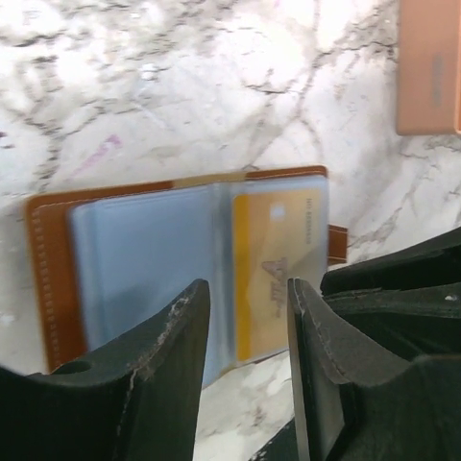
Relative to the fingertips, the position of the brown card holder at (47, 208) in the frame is higher.
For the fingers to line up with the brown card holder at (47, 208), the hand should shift 7.2cm left.
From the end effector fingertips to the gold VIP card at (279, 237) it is 6.8cm.
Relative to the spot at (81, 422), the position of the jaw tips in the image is higher.
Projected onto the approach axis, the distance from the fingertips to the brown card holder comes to 2.0cm.
